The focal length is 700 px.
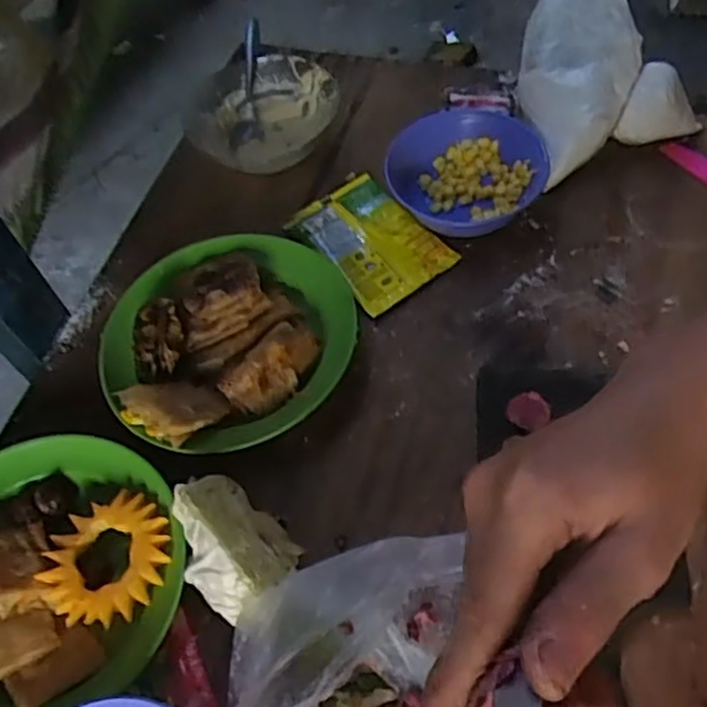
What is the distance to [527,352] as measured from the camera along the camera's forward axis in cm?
60.7

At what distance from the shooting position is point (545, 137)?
695 mm

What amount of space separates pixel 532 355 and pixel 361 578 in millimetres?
289

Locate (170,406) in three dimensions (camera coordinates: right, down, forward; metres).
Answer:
(-0.145, 0.042, 0.556)

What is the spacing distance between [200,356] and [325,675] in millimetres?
339

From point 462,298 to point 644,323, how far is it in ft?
0.526

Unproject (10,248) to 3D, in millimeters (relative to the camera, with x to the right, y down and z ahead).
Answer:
(-293, -90, 600)

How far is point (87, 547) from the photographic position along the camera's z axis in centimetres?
52.7

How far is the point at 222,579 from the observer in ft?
1.548

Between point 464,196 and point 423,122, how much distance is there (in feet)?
0.301

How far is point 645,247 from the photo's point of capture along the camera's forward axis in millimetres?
663

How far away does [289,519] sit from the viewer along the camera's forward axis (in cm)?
53.9

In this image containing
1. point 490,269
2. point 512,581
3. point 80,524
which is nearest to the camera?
point 512,581

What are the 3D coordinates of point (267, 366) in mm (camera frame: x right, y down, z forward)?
(-72, 11, 586)

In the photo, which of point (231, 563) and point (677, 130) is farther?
point (677, 130)

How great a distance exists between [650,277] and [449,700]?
525 millimetres

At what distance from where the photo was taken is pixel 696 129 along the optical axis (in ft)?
2.412

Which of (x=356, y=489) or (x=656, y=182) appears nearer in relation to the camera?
(x=356, y=489)

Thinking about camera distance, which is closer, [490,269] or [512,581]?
[512,581]

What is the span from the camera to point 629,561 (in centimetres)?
22.1

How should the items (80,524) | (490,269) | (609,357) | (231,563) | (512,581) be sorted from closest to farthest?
1. (512,581)
2. (231,563)
3. (80,524)
4. (609,357)
5. (490,269)

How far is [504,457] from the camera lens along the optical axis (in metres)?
0.251
